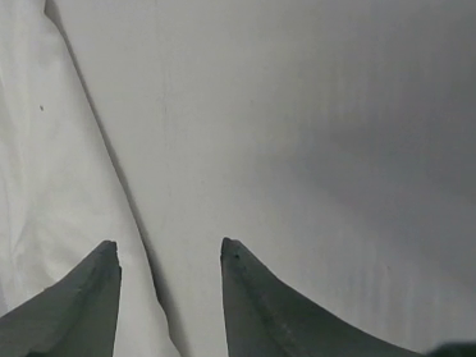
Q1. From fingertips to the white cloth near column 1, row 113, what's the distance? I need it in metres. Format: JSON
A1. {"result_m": 0.217}

